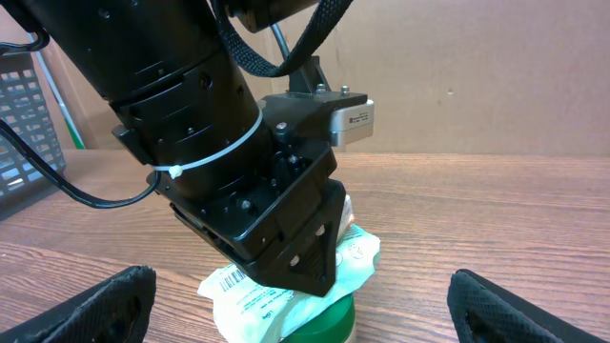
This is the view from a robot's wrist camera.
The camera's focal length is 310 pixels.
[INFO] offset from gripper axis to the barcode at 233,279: left: 39 mm and down: 58 mm
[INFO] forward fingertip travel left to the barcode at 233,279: 62 mm
